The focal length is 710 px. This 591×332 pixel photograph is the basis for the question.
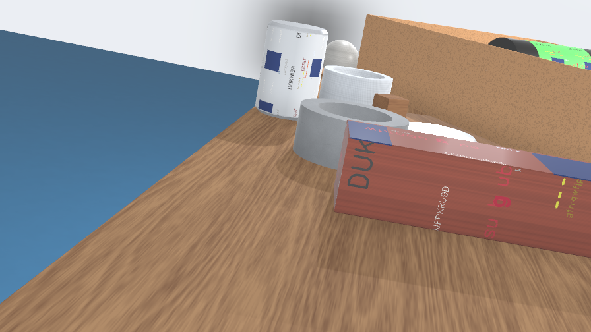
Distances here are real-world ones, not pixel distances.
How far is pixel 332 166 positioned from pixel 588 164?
22.3 centimetres

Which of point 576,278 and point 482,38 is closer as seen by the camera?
point 576,278

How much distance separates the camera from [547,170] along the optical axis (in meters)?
0.537

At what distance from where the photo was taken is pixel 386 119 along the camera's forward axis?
723 millimetres

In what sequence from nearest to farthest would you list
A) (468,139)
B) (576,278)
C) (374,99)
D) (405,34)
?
(576,278)
(468,139)
(374,99)
(405,34)

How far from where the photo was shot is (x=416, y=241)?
51.6 centimetres

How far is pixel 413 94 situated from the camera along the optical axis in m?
1.081

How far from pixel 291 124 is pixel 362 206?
0.301m

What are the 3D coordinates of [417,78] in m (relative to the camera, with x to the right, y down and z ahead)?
(0.185, -0.134, 1.075)

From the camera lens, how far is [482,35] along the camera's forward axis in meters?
1.320

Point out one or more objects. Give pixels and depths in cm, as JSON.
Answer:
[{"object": "ball", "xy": [341, 54], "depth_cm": 122.8}, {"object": "can", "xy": [290, 68], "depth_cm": 82.8}]

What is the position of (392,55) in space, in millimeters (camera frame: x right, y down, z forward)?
(155, -178, 1133)

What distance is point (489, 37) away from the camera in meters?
1.329

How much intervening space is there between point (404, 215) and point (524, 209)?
9.1 cm

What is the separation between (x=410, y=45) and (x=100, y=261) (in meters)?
0.789

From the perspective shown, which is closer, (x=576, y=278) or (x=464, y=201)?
(x=576, y=278)

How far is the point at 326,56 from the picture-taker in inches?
48.81

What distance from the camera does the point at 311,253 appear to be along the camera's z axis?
0.459 metres
